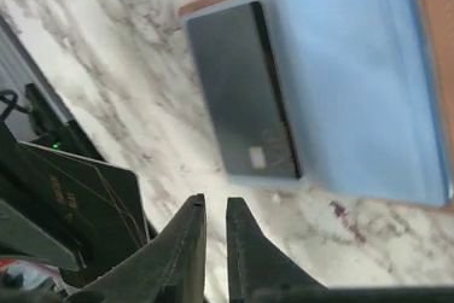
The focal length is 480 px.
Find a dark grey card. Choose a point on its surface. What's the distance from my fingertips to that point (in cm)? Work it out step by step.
Where the fingertips would meet: at (217, 207), depth ≈ 14.9 cm
Dark grey card: at (238, 94), depth ≈ 23.6 cm
Forward = object depth - fingertip depth = 23.6 - 14.9 = 8.7 cm
Right of the fingertips ≈ 0.7 cm
Down from the fingertips ≈ -4.4 cm
Total distance = √(forward² + right² + down²) = √(8.7² + 0.7² + (-4.4)²) = 9.8 cm
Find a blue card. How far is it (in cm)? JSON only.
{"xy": [364, 69], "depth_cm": 17.8}
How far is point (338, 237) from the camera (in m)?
0.24
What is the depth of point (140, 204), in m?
0.17
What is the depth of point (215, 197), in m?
0.33
